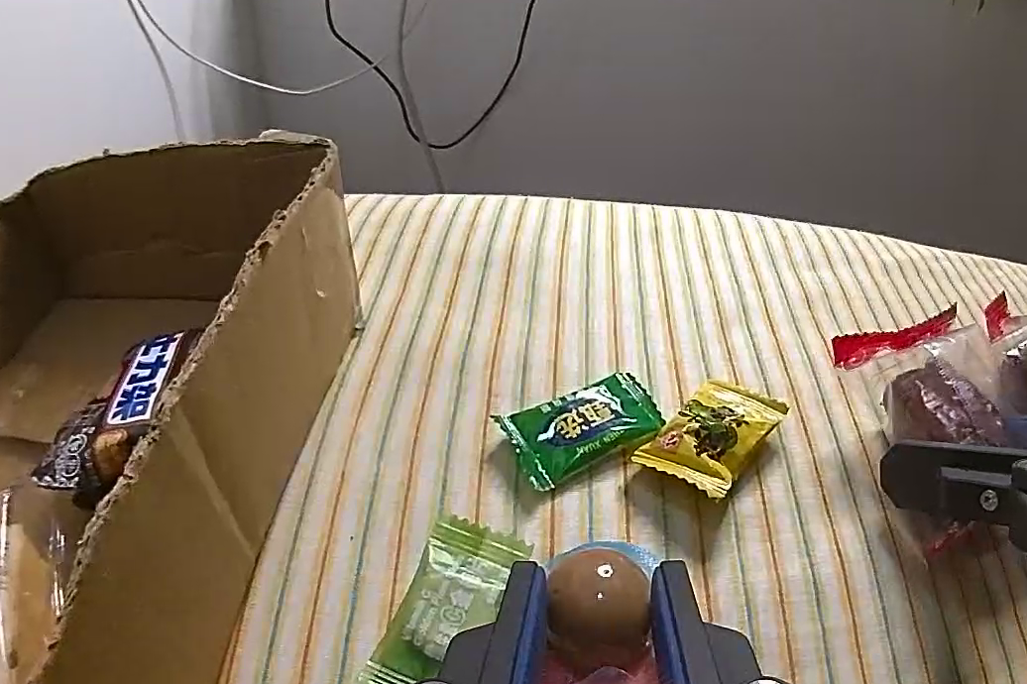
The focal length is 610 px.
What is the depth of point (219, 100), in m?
0.400
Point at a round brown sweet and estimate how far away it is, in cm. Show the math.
Position in the image: (597, 586)
Edges: (597, 548), (601, 666)
Size in the image = √((601 − 597)² + (666 − 548)²) = 118 px
Real size ≈ 2.4 cm
Distance from the camera = focal length × real size ÷ size in the image = 610 × 2.4 ÷ 118 = 12.4 cm
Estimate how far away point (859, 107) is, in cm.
52.3
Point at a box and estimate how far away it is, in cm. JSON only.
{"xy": [117, 250], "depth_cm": 17.6}
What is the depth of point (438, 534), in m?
0.141
